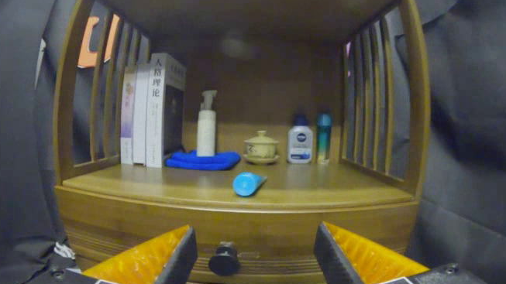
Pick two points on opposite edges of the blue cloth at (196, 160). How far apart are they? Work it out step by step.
Actual size ≈ 15.6 cm
Edge pixels: (167, 160), (239, 161)
Size in pixels = √((239 - 167)² + (161 - 160)²) = 72 px
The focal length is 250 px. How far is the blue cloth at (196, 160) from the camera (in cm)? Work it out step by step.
Distance from the camera = focal length · actual size / size in pixels = 250 · 15.6 / 72 = 54.2 cm
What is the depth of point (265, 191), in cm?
36.3
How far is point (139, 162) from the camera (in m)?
0.48
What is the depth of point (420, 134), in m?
0.31
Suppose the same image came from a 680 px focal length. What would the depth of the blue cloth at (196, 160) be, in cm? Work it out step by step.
Distance from the camera = focal length · actual size / size in pixels = 680 · 15.6 / 72 = 147.3 cm
